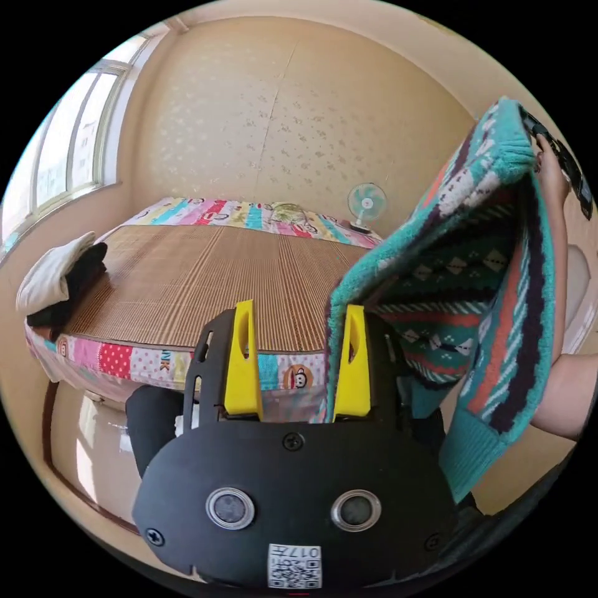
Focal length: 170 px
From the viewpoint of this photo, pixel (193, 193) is 159 cm away.
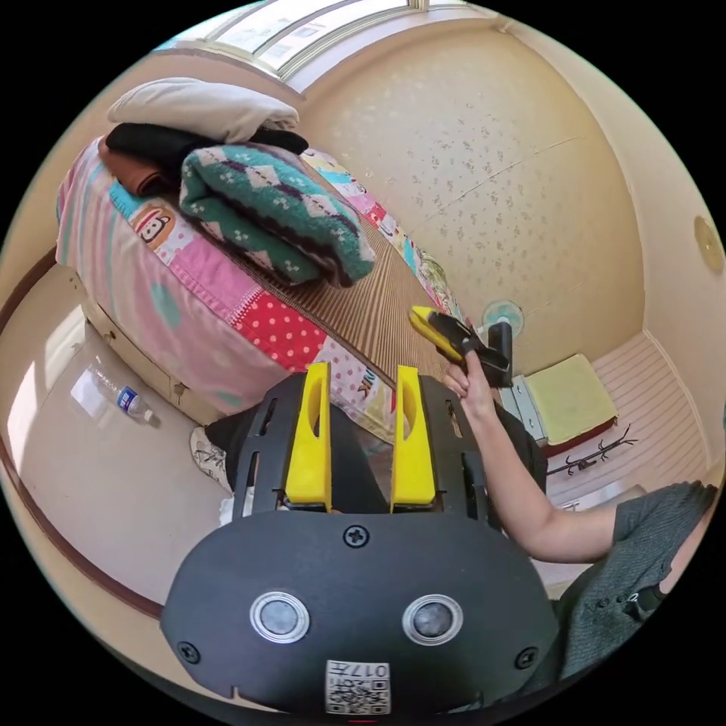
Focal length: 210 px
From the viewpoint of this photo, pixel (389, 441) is 46 cm away.
